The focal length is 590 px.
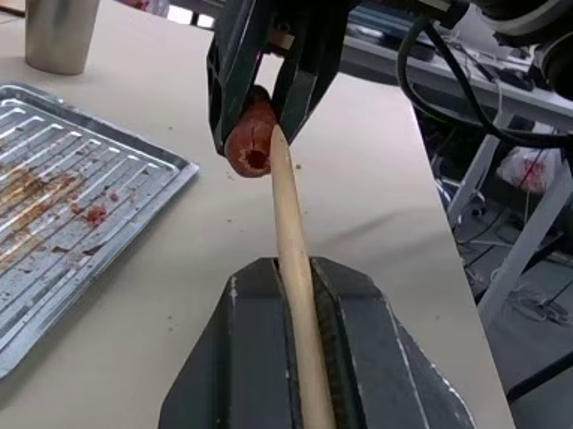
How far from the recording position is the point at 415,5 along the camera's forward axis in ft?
0.680

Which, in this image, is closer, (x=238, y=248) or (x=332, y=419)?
(x=332, y=419)

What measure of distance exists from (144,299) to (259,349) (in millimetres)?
193

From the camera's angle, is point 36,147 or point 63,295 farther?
point 36,147

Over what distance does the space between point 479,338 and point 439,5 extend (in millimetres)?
178

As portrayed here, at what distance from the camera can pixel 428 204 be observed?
0.455 meters

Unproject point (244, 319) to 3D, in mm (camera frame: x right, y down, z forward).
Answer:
(-5, 13, 74)

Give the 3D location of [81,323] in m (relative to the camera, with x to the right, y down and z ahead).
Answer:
(-0.081, 0.043, 0.226)

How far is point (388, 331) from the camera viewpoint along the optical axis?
0.073m

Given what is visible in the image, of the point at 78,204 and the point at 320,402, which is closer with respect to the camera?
the point at 320,402

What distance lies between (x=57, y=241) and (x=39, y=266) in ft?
0.071

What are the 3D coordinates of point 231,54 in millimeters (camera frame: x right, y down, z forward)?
(-18, -49, 186)

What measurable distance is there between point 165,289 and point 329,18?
0.441ft

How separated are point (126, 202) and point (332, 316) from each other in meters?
0.253

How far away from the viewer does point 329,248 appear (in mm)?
348

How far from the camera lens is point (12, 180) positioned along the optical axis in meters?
0.297

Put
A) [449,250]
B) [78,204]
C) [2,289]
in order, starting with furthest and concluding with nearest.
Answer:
1. [449,250]
2. [78,204]
3. [2,289]

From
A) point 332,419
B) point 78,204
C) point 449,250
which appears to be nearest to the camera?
point 332,419

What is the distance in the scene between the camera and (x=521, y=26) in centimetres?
32.2

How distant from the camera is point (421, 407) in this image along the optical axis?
65 mm

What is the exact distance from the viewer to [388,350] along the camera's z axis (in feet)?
0.231

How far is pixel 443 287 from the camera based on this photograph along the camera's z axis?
1.142 feet

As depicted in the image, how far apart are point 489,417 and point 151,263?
166 mm
